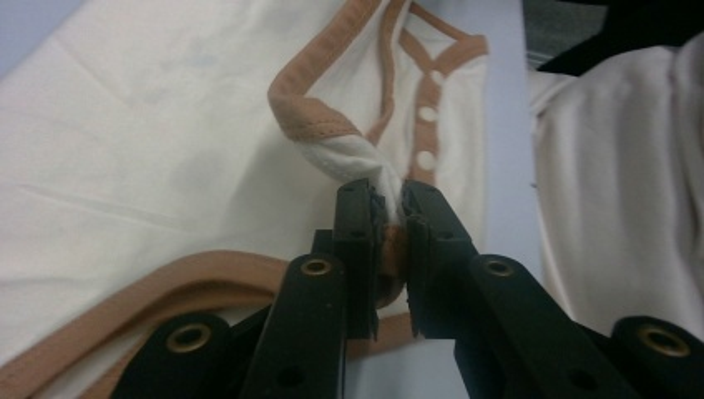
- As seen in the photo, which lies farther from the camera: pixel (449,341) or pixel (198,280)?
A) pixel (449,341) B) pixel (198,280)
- A
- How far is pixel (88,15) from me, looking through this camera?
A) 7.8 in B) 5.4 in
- A
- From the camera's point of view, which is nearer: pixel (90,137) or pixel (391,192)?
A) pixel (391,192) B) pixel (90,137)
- A
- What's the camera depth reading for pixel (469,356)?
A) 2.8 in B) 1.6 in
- A
